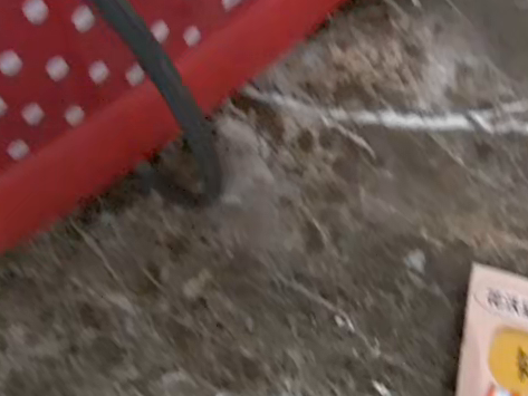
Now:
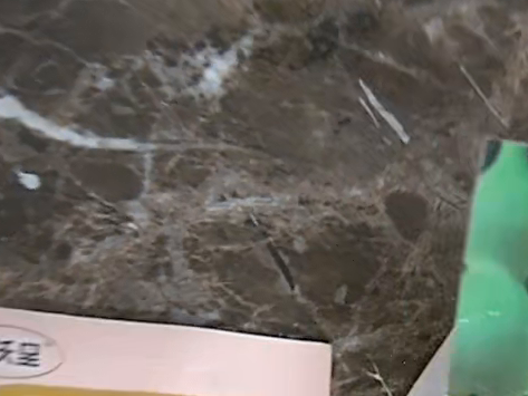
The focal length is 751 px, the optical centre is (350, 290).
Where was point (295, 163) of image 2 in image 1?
out of view
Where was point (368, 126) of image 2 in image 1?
out of view
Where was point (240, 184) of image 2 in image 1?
out of view
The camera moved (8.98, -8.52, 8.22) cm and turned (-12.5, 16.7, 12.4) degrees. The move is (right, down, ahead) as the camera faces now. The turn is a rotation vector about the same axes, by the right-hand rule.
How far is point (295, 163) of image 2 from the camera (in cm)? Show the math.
Match in image 1: out of view, so can't triangulate
Estimated depth ≈ 25.1 cm
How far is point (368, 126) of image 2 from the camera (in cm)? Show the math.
Match in image 1: out of view, so can't triangulate
Estimated depth ≈ 26.2 cm
